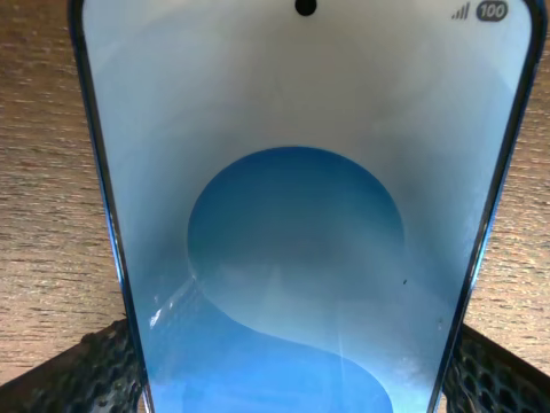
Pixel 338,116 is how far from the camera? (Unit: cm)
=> Somewhere near 6.6 cm.
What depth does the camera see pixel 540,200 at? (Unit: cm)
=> Around 7.8 cm.
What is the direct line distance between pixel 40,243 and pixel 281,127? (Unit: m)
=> Estimated: 0.065 m.
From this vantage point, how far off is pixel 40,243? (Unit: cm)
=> That's 9.1 cm.
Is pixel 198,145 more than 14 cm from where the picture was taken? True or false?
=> false
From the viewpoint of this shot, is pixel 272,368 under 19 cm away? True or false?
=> true
